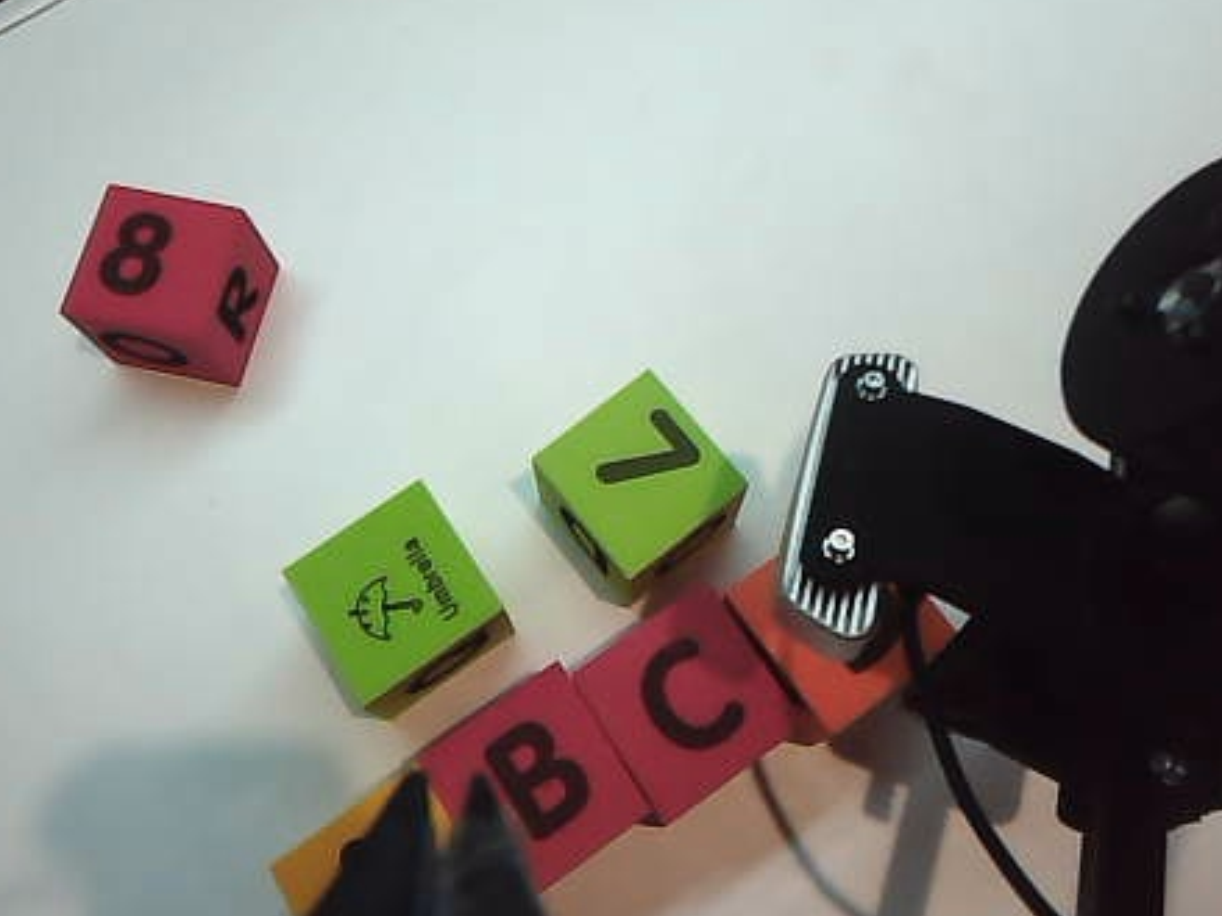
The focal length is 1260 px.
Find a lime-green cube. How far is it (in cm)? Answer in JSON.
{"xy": [638, 483], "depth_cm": 40.0}
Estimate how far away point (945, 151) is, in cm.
49.6
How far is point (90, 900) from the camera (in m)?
0.409
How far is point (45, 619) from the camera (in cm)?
44.4
